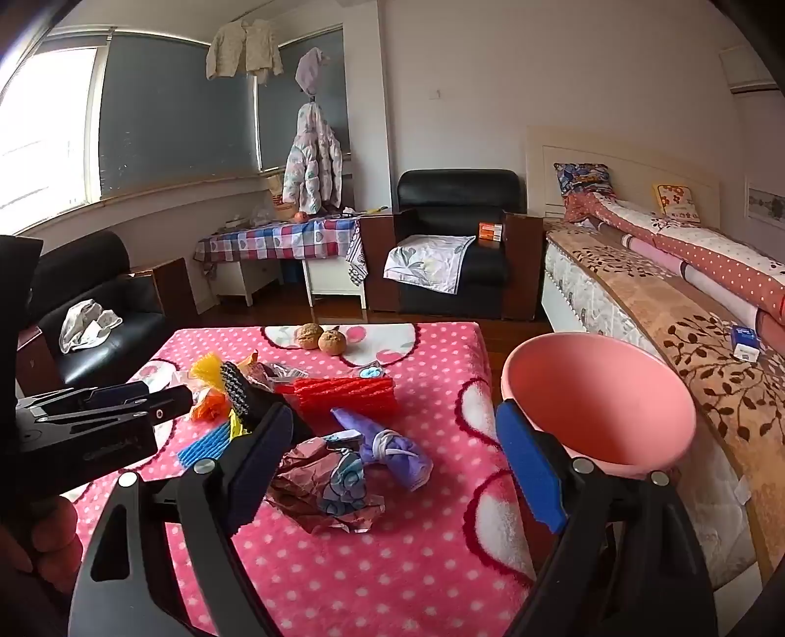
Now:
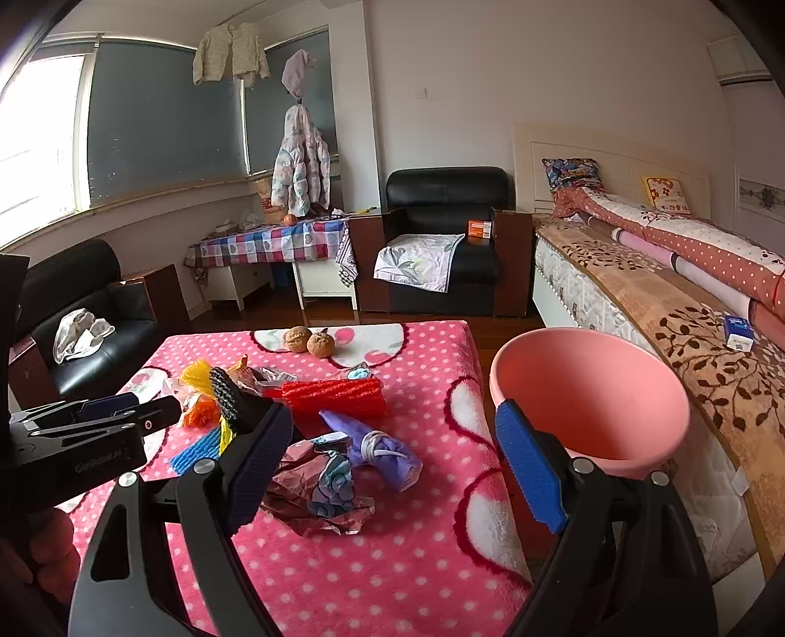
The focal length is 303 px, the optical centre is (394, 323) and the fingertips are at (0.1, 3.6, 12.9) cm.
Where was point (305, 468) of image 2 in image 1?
[317, 465]
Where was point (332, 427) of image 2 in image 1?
[344, 425]
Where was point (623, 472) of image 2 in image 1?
[625, 473]
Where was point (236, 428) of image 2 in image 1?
[247, 423]
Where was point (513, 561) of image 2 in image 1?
[521, 562]
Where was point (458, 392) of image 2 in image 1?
[469, 394]
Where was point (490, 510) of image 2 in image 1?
[499, 511]
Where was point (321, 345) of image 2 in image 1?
[333, 343]
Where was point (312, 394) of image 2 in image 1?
[324, 391]
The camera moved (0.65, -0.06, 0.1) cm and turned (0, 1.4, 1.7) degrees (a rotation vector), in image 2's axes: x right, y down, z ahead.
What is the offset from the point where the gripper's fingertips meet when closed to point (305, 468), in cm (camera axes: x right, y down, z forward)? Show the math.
In image 1: (317, 465)
Lens distortion: too large to triangulate
Depth by eye ≈ 17.6 cm
Right of the camera ≈ -5.8 cm
Down from the camera ≈ 9.5 cm
From the fingertips = (right, down, depth) − fingertips = (-5.8, 9.5, 17.6) − (0.1, 3.6, 12.9) = (-5.9, 5.9, 4.7) cm
Between the fingers? no
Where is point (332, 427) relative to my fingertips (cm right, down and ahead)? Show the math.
In image 1: (344, 425)
Lens distortion: small
With the camera's turn undone = (344, 425) rotated by (0, -1.4, -1.7) degrees = (339, 427)
Shift in x = 339 − 332 = 7 px, too small to triangulate
Depth by eye ≈ 23.9 cm
Right of the camera ≈ -5.2 cm
Down from the camera ≈ 8.7 cm
From the fingertips = (right, down, depth) − fingertips = (-5.2, 8.7, 23.9) − (0.1, 3.6, 12.9) = (-5.3, 5.1, 11.0) cm
Between the fingers? no
